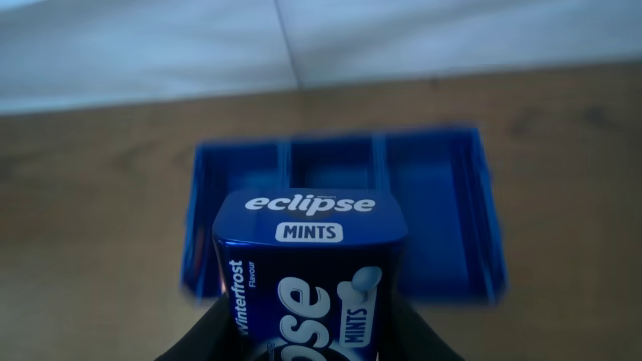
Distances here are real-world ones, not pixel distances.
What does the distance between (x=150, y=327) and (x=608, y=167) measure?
0.56 m

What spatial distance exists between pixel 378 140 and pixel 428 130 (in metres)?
0.05

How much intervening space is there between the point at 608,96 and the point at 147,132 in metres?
0.62

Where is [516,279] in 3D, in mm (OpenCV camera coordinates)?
(211, 103, 350)

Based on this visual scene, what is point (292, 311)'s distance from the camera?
6.5 centimetres

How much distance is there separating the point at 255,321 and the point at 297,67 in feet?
1.26

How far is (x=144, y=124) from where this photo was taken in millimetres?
480

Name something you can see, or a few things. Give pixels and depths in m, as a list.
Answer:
- blue mint pack (311, 271): 0.060 m
- tray (441, 200): 0.387 m

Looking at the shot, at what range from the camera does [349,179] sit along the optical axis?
1.322ft

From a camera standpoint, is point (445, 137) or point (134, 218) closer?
point (445, 137)

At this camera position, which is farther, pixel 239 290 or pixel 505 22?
pixel 505 22

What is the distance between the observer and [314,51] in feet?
1.26

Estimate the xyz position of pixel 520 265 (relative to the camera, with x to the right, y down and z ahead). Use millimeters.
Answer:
(218, 89, 355)

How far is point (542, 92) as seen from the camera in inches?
16.74

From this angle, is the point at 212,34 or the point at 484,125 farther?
the point at 484,125

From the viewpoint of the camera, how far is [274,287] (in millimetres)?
62

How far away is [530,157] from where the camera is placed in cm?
39.6

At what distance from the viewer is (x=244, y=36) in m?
0.36
